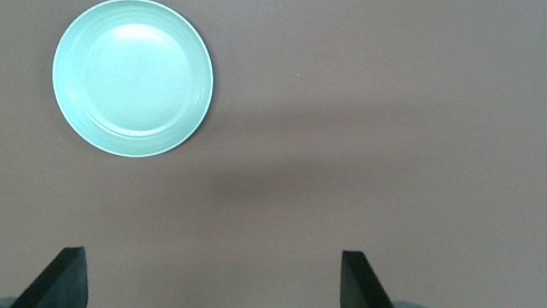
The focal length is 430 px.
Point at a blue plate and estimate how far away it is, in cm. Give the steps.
Location: (133, 73)
Edges: (75, 20), (190, 135)
Apparent size = √((190 − 75)² + (135 − 20)²) = 163 px
Real size ≈ 19.9 cm
Distance = focal length × real size / apparent size = 430 × 19.9 / 163 = 52.5 cm
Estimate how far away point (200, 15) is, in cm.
54.3
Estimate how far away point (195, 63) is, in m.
0.544
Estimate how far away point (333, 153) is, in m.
0.574
